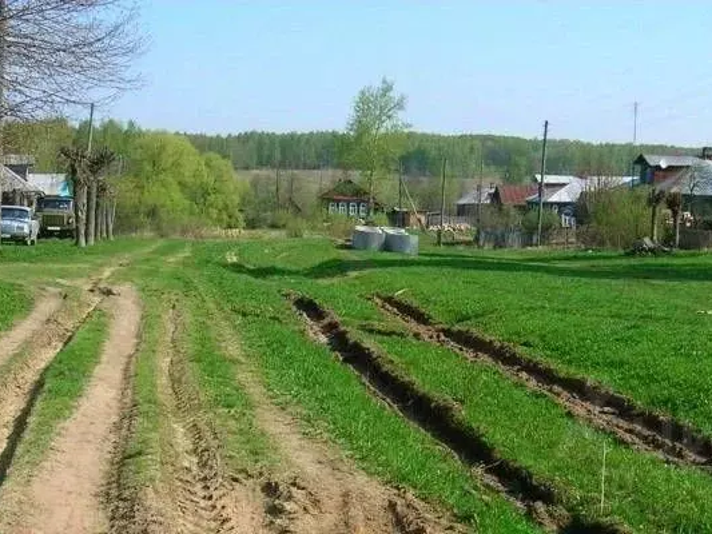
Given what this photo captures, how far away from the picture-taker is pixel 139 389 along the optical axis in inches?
544

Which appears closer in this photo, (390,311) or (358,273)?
(390,311)

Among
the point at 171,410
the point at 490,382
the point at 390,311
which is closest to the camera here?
the point at 171,410

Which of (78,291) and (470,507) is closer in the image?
(470,507)

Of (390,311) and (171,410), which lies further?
(390,311)

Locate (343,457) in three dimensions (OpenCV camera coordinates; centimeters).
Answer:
(-10, 162, 1070)

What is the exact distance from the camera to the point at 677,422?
12.9 meters

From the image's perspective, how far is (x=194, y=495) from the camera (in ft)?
29.7

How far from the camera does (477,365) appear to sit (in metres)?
17.5

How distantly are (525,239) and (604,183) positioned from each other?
7.26 metres

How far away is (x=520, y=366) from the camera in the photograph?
17.6 m

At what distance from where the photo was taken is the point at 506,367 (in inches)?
695

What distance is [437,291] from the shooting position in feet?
93.3

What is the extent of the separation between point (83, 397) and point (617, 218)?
4946 cm

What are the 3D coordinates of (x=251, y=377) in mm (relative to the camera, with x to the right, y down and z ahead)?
(-1269, 1342, 15227)

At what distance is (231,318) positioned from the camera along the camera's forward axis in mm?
23051

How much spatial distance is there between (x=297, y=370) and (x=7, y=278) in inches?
608

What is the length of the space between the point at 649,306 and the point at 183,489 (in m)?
16.3

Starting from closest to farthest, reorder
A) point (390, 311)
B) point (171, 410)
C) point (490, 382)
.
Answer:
point (171, 410)
point (490, 382)
point (390, 311)

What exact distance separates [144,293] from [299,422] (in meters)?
16.2

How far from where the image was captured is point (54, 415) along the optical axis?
11869 mm

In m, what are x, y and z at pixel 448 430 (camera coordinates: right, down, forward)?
(0.93, 1.66, 12.78)

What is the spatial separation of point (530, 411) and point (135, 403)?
13.6ft
